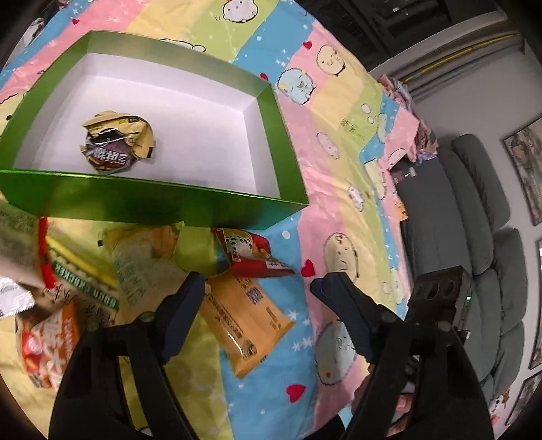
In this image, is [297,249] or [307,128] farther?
[307,128]

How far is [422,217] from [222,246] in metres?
0.865

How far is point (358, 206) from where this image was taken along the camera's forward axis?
1.450 ft

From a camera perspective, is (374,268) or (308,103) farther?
(308,103)

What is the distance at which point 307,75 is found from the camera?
42.6 centimetres

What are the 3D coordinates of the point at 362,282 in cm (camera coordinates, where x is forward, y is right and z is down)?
(34.5, 16.7, 11.2)

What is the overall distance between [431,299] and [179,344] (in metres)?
0.214

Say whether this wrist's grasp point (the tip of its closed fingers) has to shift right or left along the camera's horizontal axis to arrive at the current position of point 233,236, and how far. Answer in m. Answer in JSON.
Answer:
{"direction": "left", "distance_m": 0.033}

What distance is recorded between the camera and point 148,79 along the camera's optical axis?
0.610 ft

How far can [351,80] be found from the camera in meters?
0.473

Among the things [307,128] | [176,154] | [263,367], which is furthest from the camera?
[307,128]

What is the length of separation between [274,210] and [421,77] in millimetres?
1429

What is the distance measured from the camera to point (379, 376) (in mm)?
45

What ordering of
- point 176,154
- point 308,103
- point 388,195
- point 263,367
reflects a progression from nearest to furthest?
point 263,367 → point 176,154 → point 308,103 → point 388,195

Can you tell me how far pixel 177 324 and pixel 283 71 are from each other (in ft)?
1.701

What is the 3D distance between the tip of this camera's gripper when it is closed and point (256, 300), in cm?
5.2

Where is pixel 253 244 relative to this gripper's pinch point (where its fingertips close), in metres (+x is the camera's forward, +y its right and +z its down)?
(0.053, -0.016, -0.014)

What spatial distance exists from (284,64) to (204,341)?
0.537m

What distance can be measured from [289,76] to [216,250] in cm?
44.6

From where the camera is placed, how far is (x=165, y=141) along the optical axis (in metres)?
0.193

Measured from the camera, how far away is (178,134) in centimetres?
20.7

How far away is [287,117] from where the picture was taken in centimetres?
38.2

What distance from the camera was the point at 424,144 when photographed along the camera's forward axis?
0.639 metres

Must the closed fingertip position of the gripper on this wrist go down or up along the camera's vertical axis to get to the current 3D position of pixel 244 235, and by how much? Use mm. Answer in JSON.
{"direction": "up", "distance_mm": 22}

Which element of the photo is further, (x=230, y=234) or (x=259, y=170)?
(x=259, y=170)

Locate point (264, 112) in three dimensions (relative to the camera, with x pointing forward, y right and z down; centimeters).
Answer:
(25.4, -1.0, -14.8)

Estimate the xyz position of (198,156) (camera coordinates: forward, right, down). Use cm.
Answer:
(21.6, -8.2, -7.3)
